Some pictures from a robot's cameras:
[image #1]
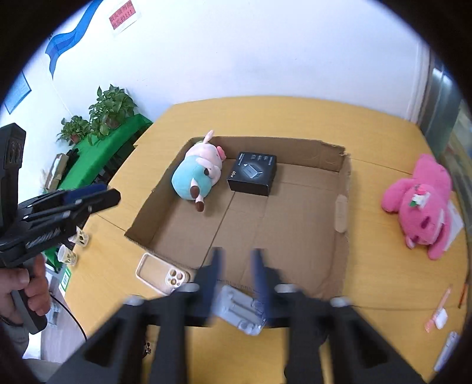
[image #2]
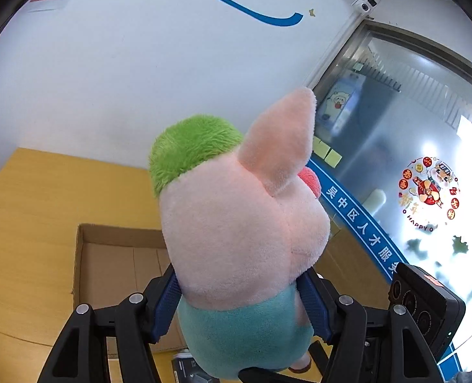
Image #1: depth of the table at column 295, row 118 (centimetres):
56
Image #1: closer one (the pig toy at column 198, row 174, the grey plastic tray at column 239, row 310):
grey plastic tray
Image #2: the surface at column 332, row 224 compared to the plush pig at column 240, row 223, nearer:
plush pig at column 240, row 223
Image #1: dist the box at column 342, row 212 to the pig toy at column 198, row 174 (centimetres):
29
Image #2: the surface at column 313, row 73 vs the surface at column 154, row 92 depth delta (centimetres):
19
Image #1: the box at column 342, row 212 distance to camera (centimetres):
26
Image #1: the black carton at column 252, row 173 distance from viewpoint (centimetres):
39
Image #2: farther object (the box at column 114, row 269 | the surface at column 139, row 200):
surface at column 139, row 200
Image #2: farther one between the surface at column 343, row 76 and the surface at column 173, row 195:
surface at column 343, row 76
